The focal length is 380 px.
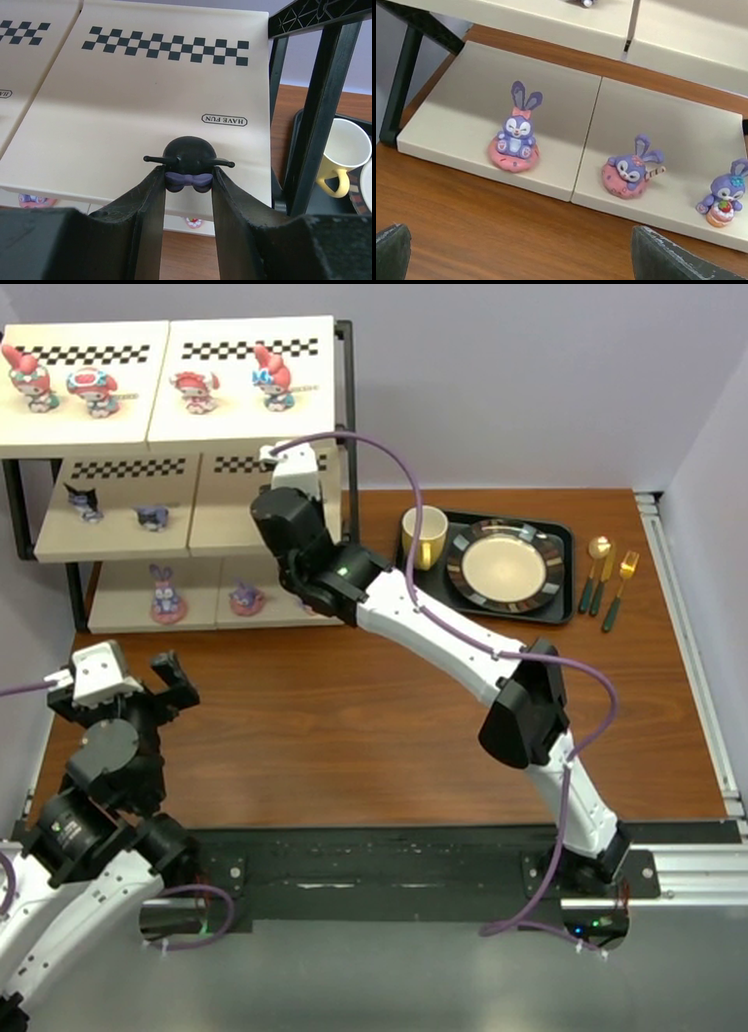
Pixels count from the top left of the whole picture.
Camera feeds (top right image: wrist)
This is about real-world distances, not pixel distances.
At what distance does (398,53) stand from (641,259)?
1.687 feet

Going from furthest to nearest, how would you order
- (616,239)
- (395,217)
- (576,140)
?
(576,140)
(616,239)
(395,217)

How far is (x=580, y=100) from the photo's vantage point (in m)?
0.58

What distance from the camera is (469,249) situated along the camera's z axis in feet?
1.33

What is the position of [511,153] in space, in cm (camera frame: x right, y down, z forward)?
(-6.1, 1.7, 44.8)

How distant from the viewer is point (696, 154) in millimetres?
537

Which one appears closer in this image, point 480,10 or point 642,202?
point 480,10

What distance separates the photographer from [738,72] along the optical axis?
31.0 centimetres

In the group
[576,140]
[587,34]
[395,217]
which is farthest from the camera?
[576,140]

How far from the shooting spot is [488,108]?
528 mm

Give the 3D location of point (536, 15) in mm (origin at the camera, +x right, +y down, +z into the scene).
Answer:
(-21, -99, 314)

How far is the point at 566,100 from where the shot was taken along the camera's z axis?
0.57 meters

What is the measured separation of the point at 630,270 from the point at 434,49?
431mm

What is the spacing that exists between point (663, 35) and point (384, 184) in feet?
1.15

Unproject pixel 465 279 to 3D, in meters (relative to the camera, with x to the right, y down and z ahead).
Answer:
(-0.101, 0.146, 0.382)

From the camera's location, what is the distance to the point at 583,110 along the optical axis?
0.56 m

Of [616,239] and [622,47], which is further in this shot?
[616,239]

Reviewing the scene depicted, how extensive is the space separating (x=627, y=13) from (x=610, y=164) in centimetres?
17.6

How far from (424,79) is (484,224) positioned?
0.26m

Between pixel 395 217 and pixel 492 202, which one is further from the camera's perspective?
pixel 492 202

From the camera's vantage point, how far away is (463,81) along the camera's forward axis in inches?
21.99

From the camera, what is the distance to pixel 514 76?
23.19 inches

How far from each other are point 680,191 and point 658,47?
23.2 centimetres
